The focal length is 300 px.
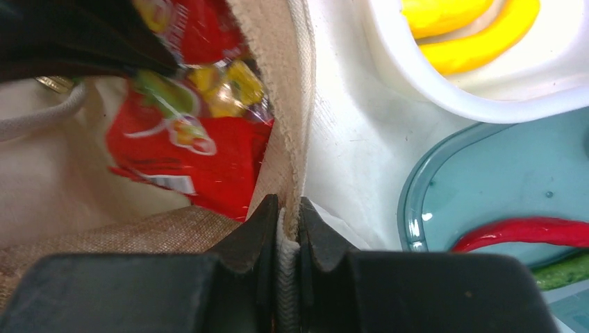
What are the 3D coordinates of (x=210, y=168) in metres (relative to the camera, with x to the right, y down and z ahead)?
(-0.051, 0.002, 0.188)

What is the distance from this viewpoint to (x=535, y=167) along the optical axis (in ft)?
1.103

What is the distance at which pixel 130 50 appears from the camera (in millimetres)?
152

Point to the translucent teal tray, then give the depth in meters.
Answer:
(472, 187), 0.341 meters

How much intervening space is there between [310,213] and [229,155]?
87 millimetres

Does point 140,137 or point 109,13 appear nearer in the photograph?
point 109,13

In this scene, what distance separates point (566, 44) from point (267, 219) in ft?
1.239

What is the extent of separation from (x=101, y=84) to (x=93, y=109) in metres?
0.025

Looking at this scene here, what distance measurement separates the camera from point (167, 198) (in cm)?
26.6

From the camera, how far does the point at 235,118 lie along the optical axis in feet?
0.635

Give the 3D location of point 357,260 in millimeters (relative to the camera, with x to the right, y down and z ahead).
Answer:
(8, 11, 35)

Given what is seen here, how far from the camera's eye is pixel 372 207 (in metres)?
0.348

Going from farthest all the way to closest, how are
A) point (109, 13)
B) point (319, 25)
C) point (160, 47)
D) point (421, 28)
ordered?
point (319, 25), point (421, 28), point (160, 47), point (109, 13)

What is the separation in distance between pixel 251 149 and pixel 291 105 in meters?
0.060

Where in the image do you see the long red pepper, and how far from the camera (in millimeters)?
(521, 232), 322 millimeters

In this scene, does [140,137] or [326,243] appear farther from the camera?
[140,137]

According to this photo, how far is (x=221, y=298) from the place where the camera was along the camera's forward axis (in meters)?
0.043

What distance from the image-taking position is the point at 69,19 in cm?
11.0

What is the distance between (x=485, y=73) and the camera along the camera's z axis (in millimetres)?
313
